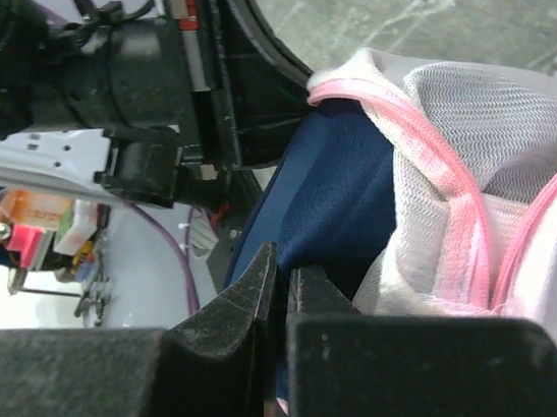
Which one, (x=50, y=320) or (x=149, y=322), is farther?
(x=50, y=320)

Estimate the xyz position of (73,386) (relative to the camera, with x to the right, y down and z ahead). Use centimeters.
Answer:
(-1.4, 1.2, 3.2)

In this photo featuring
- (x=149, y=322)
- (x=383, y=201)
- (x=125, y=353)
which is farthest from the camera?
(x=149, y=322)

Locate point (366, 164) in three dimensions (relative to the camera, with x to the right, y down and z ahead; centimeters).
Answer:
(2.5, -1.3, 12.6)

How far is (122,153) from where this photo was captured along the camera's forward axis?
454 millimetres

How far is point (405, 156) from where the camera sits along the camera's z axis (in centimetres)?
11.7

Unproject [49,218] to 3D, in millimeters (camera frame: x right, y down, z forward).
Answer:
(-507, 21, 1013)

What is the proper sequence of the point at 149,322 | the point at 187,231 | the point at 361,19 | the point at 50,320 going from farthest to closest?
the point at 50,320 → the point at 149,322 → the point at 187,231 → the point at 361,19

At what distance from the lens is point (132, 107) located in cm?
22.8

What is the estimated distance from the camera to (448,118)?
0.415 feet

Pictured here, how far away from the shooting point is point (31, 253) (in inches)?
53.04

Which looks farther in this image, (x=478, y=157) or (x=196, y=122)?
(x=196, y=122)

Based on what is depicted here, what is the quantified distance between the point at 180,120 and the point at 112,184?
0.845 ft

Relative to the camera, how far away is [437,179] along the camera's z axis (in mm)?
112

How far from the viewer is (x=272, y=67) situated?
227 mm

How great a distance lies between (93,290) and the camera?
898 mm

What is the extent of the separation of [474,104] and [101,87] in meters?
0.175

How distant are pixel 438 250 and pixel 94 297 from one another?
885mm

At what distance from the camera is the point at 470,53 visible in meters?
0.315

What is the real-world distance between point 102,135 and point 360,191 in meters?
0.387

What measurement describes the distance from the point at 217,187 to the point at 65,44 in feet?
1.032

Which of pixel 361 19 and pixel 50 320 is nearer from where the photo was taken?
pixel 361 19

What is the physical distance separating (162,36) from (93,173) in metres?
0.285
